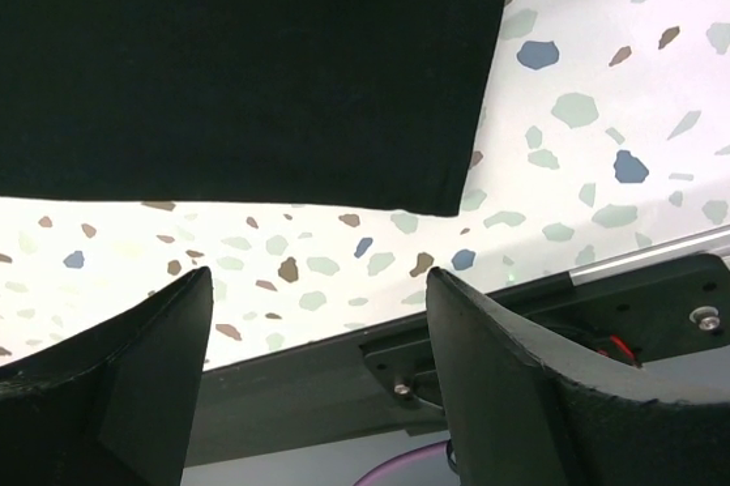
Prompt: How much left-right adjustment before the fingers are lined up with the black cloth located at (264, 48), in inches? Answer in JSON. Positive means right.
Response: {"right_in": -0.9}

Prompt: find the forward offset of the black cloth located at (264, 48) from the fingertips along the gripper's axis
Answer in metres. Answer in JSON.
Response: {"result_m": 0.102}

